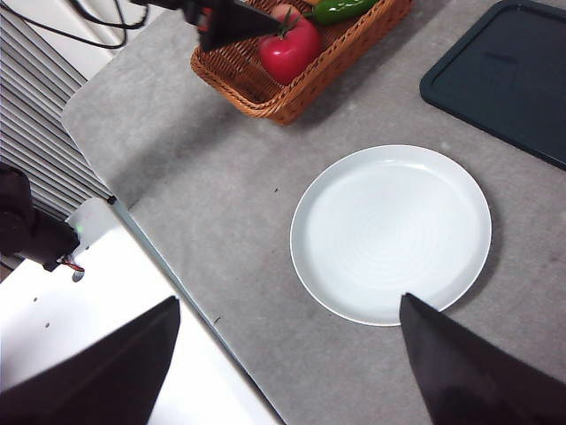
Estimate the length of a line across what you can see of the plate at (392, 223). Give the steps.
True span ≈ 18.4 cm
Edges: (295, 265), (485, 202)
Span in pixels = √((485 − 295)² + (265 − 202)²) = 200 px
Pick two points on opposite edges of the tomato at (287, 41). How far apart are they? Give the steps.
True span ≈ 7.3 cm
Edges: (264, 67), (307, 20)
Span in pixels = √((307 − 264)² + (67 − 20)²) = 64 px
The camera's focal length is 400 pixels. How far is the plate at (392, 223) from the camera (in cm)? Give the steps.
Depth = focal length × true span / span in pixels = 400 × 18.4 / 200 = 36.8 cm
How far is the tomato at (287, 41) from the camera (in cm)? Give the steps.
Depth = focal length × true span / span in pixels = 400 × 7.3 / 64 = 45.6 cm
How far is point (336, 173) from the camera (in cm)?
43.1
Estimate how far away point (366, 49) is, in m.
0.50
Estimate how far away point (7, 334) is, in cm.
51.2
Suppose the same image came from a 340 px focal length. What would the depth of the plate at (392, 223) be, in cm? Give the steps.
Depth = focal length × true span / span in pixels = 340 × 18.4 / 200 = 31.3 cm
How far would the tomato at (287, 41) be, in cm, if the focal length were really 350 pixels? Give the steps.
Depth = focal length × true span / span in pixels = 350 × 7.3 / 64 = 39.9 cm
